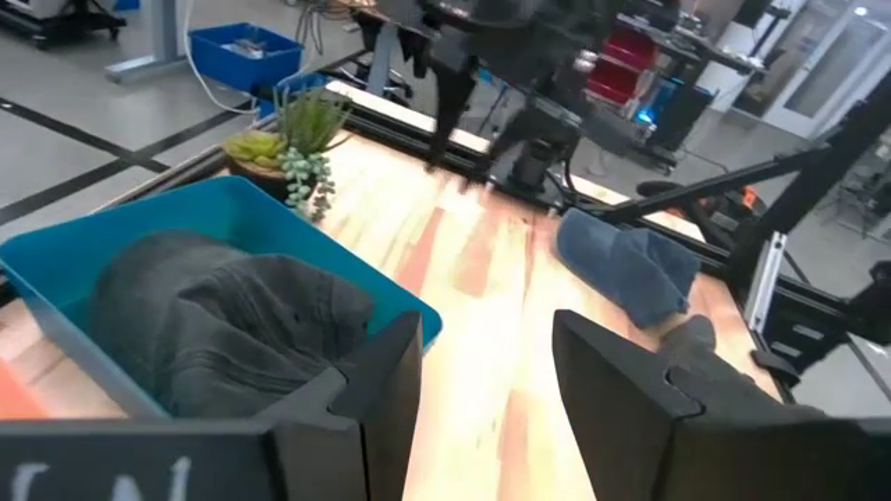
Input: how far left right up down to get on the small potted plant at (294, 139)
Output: In the wrist camera view, aligning the jaws with the small potted plant at (294, 139) takes a move of 6.9 inches left and 0.3 inches up.
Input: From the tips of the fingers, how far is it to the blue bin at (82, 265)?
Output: The blue bin at (82, 265) is located 14.5 inches from the end effector's fingertips.
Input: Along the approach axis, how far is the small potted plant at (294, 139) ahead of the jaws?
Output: Depth-wise, along the approach, the small potted plant at (294, 139) lies in front of the fingers by 15.4 inches.
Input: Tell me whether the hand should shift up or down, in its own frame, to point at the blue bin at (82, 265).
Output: In the gripper's own frame, pointing straight at the blue bin at (82, 265) requires the gripper to move down.
